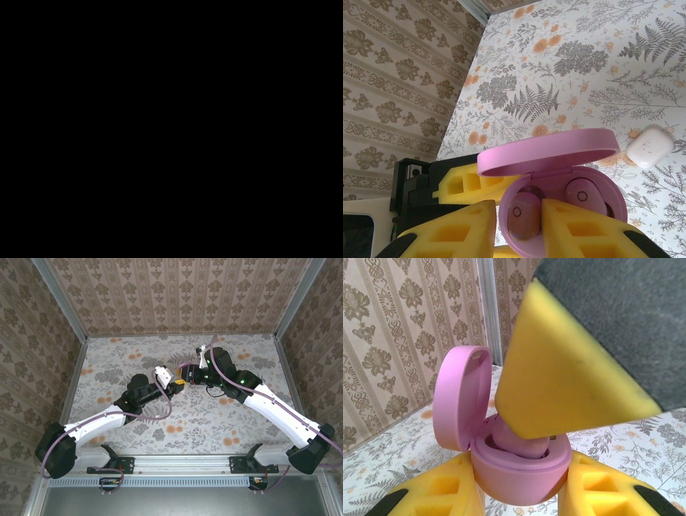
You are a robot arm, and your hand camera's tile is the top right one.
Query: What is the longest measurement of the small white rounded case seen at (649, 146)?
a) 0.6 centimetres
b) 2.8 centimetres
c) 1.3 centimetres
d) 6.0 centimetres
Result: d)
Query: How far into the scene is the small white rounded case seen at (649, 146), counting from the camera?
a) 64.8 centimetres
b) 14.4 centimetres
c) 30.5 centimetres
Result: c)
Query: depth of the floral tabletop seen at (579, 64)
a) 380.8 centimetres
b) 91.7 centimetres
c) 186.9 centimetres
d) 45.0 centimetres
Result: d)
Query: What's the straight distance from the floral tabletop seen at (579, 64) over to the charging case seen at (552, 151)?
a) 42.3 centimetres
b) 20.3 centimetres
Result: a)
